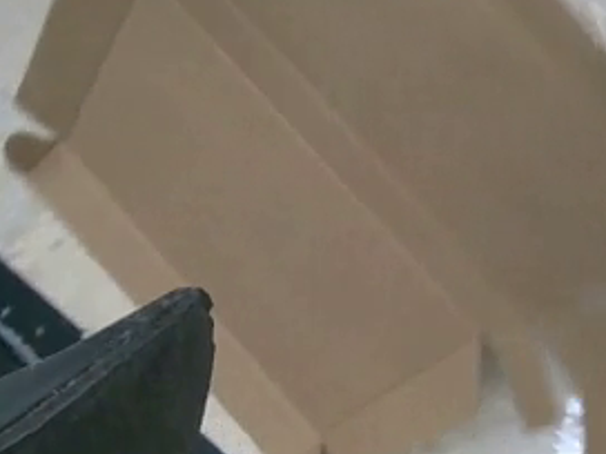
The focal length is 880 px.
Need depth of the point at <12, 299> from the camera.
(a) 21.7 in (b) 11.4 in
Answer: (a) 21.7 in
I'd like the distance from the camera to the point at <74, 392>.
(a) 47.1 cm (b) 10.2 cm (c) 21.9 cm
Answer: (b) 10.2 cm
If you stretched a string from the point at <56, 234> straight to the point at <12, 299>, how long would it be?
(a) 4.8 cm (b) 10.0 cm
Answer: (a) 4.8 cm
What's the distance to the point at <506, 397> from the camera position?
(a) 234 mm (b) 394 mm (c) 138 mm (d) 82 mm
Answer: (b) 394 mm
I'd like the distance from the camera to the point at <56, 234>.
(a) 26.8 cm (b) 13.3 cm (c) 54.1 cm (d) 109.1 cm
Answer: (c) 54.1 cm
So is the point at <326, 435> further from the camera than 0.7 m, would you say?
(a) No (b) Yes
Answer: (a) No
